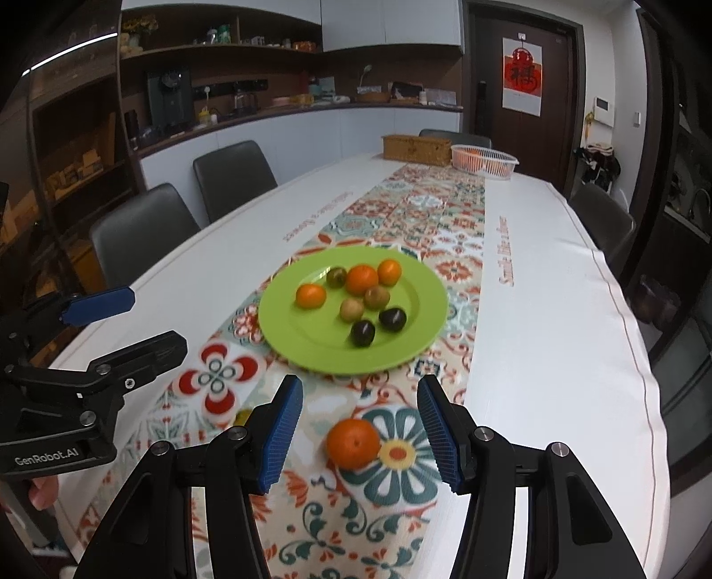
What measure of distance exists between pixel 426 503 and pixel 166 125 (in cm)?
164.5

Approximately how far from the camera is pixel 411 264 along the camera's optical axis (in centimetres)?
35.9

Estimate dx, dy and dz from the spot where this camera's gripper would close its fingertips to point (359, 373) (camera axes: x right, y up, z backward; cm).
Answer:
(-0.2, -2.2, -10.6)

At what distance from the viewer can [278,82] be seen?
1.498 meters

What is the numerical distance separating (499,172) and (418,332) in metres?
0.845

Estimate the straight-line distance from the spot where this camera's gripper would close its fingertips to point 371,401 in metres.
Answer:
0.116

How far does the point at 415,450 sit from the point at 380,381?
7.5 centimetres

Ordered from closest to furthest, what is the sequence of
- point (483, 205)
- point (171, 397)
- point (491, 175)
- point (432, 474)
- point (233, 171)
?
point (432, 474) → point (171, 397) → point (483, 205) → point (491, 175) → point (233, 171)

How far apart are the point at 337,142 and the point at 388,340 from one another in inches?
77.57

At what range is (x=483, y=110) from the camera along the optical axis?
163.3cm

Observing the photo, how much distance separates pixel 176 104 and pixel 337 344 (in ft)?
5.078

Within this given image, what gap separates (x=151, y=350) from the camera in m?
0.097

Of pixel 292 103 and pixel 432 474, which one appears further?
pixel 292 103

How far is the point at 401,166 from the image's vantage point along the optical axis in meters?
0.878

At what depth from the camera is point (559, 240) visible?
0.463 m

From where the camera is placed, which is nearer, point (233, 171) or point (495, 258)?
point (495, 258)

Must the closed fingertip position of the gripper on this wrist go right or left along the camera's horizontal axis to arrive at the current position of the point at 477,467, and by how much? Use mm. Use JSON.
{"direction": "right", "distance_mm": 34}

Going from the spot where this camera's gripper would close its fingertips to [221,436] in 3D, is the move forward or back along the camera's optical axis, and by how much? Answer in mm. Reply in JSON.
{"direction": "back", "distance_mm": 57}

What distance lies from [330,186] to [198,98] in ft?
4.056

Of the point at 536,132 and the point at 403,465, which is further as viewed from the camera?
the point at 536,132

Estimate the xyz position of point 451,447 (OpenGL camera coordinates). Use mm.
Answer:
(28, -44, -74)

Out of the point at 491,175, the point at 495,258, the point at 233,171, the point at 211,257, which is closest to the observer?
the point at 495,258

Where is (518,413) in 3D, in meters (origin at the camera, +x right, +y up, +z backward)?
(0.147, -0.099, -0.211)

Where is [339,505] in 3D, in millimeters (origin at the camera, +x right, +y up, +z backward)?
(-16, -148, -165)

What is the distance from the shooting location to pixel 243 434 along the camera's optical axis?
0.075 meters

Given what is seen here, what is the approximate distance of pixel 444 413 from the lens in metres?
0.089

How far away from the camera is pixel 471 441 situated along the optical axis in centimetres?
7.5
